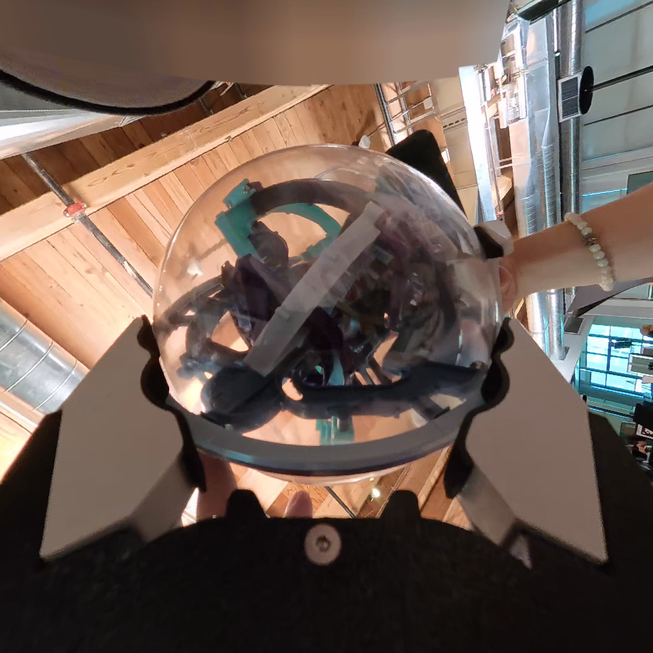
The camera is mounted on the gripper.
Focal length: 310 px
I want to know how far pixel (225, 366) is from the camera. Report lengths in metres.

0.105 metres or so.

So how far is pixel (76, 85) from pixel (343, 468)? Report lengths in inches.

Just about 6.1 inches.

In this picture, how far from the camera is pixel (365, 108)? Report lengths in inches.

I'd estimate 129.2 inches.

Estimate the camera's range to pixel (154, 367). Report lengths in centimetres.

9.4 centimetres or so.

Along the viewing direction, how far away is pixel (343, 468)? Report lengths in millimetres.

Around 94 millimetres.

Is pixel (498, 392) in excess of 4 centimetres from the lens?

Yes.

